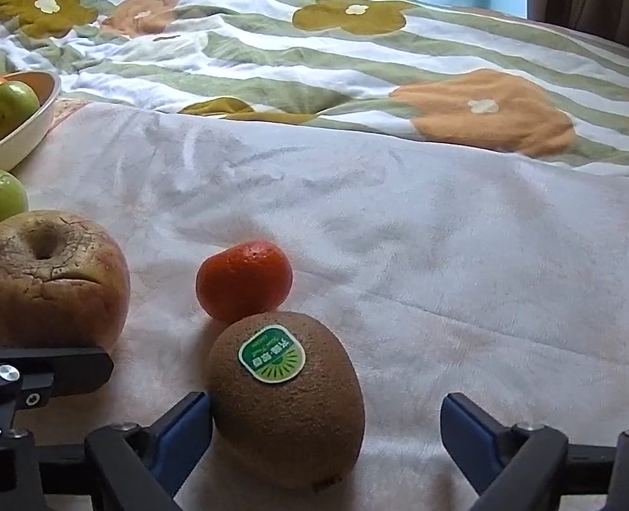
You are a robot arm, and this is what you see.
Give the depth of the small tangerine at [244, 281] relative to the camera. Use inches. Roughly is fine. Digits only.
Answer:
7
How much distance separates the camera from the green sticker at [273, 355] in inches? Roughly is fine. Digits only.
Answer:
6
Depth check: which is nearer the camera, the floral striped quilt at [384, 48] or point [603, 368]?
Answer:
point [603, 368]
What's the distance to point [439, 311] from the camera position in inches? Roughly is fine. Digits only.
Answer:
8
